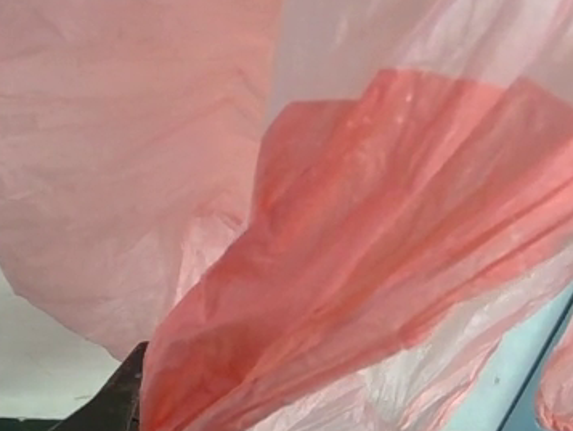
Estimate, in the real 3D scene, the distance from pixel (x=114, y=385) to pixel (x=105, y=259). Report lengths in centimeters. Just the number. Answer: 12.7
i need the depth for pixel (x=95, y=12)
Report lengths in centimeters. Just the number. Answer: 20.2
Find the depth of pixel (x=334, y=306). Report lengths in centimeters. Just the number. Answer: 10.4
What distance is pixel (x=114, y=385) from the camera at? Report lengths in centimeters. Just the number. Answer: 11.2
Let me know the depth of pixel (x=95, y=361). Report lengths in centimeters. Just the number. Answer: 25.0
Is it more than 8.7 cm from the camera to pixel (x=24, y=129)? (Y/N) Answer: Y
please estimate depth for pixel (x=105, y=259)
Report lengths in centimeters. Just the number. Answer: 23.3
